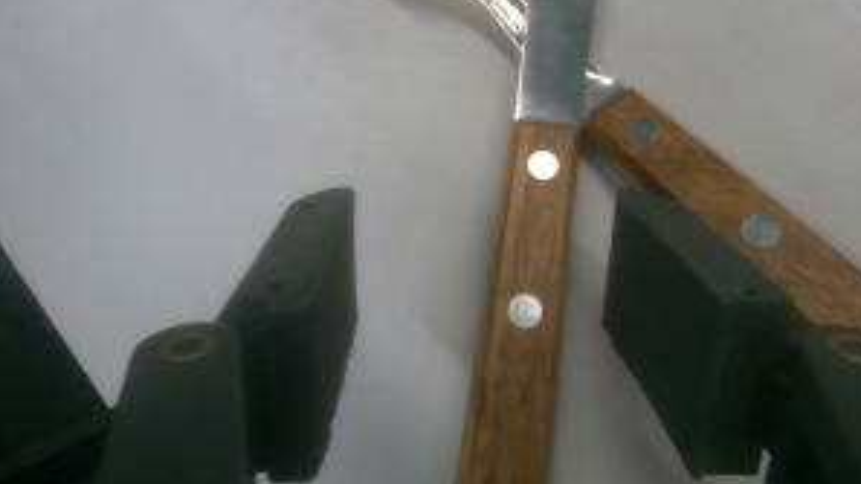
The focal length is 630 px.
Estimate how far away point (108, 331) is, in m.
0.135
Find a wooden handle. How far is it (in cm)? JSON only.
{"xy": [508, 424], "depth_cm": 10.6}
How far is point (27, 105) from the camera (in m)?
0.157
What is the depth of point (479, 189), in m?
0.130
